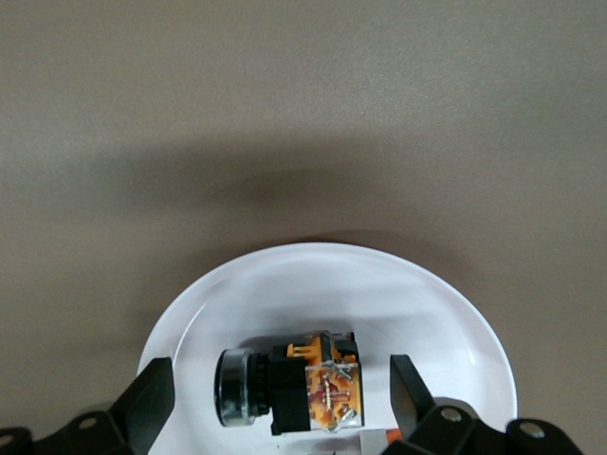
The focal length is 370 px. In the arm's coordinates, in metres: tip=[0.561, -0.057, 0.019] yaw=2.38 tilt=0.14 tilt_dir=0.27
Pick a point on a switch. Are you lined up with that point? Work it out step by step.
Switch: at (296, 387)
Going straight down, the gripper lands at: (281, 360)
Offset right in the image ≈ 0.007 m
Offset up in the image ≈ -0.009 m
Image right, in the arm's axes = (cos(yaw), sin(yaw)) = (cos(2.38), sin(2.38)) = (-0.724, 0.690)
Image up, in the arm's axes = (-sin(yaw), cos(yaw)) = (-0.690, -0.724)
Move = offset right × image right + offset up × image up = 0.007 × (-0.724, 0.690) + (-0.009) × (-0.690, -0.724) = (0.001, 0.011) m
Target = tip + move = (0.561, -0.057) + (0.001, 0.011) = (0.562, -0.046) m
Distance to move = √(0.001² + 0.011²) = 0.011 m
Lined up (within 0.02 m)? 0.011 < 0.02, so yes
